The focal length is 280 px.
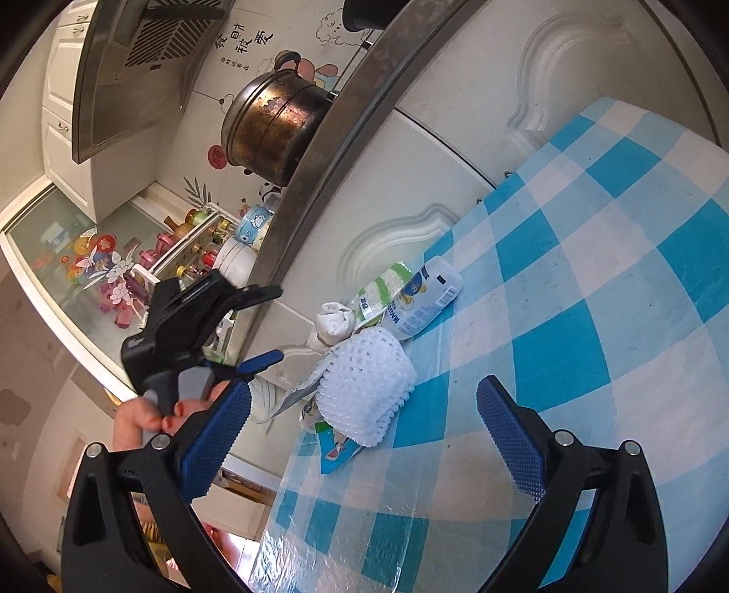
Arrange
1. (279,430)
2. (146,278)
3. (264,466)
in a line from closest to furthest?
(146,278)
(264,466)
(279,430)

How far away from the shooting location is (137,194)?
0.92 metres

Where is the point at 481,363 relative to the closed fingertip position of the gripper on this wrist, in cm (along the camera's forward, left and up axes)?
(5.0, -7.8, -0.6)

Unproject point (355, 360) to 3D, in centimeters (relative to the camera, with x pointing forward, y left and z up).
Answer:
(21.6, 0.8, -4.6)

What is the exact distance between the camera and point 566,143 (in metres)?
0.20

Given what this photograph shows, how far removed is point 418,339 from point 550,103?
12.24 inches

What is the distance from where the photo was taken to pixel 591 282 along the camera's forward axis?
4.93 inches

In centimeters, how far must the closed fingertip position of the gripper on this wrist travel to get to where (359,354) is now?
9.0

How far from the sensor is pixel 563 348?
125 millimetres

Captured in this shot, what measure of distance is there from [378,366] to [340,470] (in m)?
0.13

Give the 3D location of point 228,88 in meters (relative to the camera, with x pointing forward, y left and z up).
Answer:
(0.671, 0.480, 0.739)

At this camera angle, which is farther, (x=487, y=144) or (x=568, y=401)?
(x=487, y=144)

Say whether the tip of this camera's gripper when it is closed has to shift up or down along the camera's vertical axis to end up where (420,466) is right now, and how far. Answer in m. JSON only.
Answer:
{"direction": "down", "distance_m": 0.077}

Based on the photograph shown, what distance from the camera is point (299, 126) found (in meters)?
0.45

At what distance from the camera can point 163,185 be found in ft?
3.28

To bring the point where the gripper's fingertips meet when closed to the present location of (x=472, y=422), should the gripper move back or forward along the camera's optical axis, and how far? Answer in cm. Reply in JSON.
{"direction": "forward", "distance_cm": 2.6}

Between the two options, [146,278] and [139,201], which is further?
[139,201]

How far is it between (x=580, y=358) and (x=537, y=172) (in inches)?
8.14

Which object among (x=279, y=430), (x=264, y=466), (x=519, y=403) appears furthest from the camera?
(x=279, y=430)

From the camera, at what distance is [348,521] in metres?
0.18

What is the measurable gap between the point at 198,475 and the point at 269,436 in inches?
35.36

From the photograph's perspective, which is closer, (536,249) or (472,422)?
(472,422)

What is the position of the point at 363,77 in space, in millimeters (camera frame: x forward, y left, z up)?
(224, 3, 234)

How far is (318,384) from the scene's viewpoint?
23.3 centimetres

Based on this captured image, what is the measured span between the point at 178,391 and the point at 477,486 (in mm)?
226

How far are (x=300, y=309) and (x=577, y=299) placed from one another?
0.49 m

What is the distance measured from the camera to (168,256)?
685 mm
